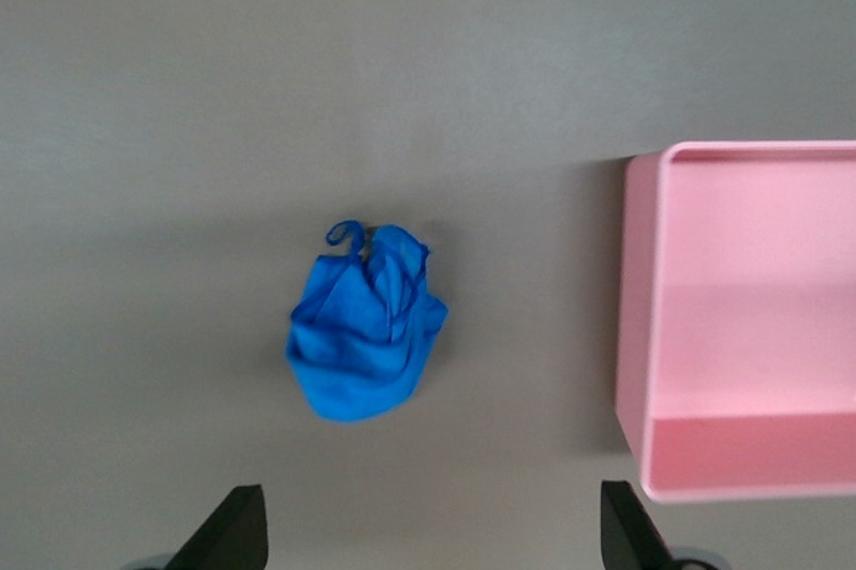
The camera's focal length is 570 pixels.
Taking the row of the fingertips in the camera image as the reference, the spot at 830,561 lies below it.
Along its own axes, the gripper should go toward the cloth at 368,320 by 2.3 inches left and 0.4 inches up.
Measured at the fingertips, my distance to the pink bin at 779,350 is 15.7 inches.
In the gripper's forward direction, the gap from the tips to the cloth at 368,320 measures 9.0 inches.
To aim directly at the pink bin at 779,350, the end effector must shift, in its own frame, down.
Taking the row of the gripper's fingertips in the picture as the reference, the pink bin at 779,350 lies above it.
